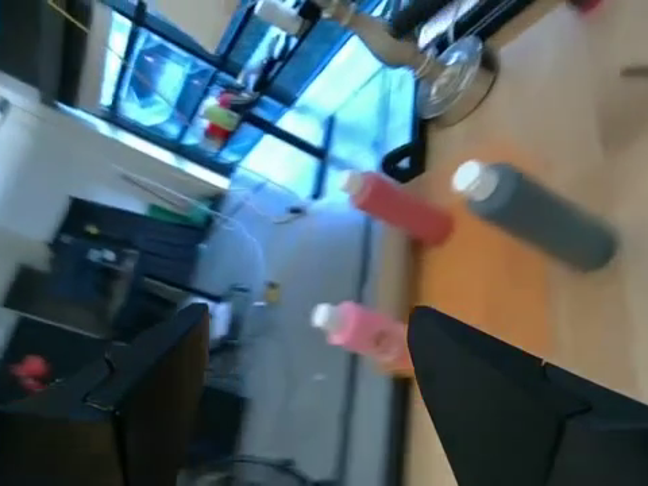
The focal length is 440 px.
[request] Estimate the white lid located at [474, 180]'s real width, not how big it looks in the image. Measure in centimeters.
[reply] 3.2
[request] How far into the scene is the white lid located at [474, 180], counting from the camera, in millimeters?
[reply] 343
